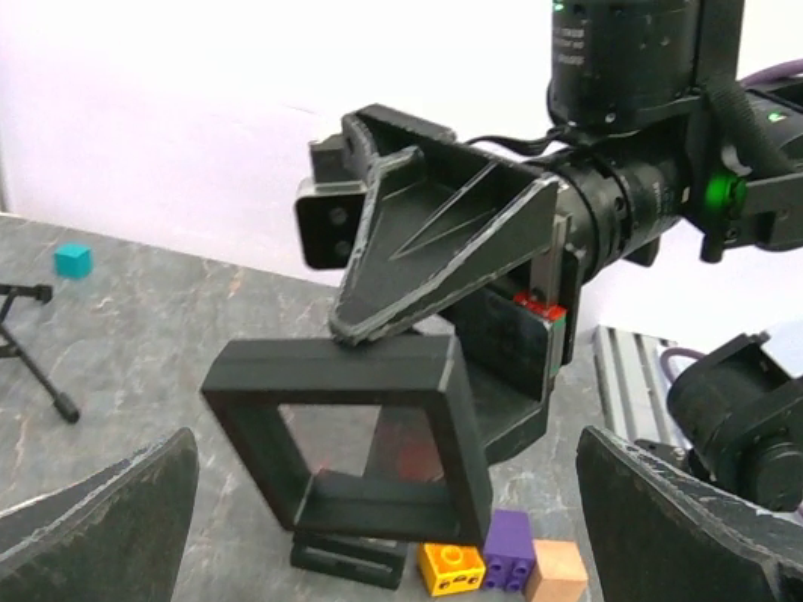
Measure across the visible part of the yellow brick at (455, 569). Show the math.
Real span ≈ 3.9 cm
Edges: (420, 569), (485, 569)
Apparent span = 485 − 420 = 65 px
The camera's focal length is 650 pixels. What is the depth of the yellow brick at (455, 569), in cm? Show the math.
Depth = focal length × real span / apparent span = 650 × 3.9 / 65 = 39.0 cm
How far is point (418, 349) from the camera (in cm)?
16.4
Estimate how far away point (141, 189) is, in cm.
73.3
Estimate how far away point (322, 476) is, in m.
0.20
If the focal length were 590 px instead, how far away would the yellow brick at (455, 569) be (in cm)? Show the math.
Depth = focal length × real span / apparent span = 590 × 3.9 / 65 = 35.4 cm
